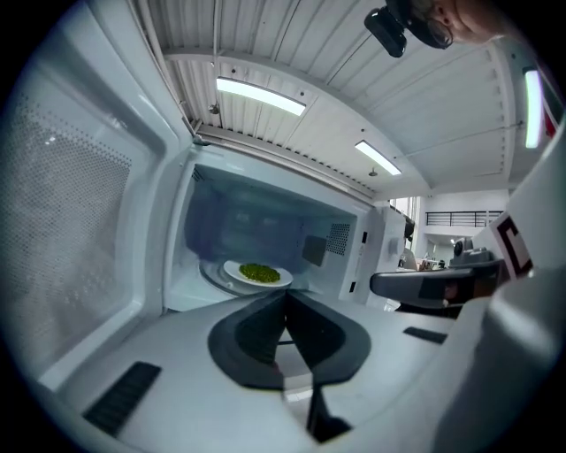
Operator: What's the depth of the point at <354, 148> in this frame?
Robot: Its depth is about 2126 millimetres.
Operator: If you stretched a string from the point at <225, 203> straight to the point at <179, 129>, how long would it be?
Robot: Somewhere around 304 millimetres.
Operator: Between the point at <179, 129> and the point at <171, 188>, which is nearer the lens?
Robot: The point at <179, 129>, I think.
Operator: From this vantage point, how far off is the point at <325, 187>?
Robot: About 206 millimetres.
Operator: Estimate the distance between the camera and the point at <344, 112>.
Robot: About 1347 millimetres.
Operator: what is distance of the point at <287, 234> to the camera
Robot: It's 457 millimetres away.
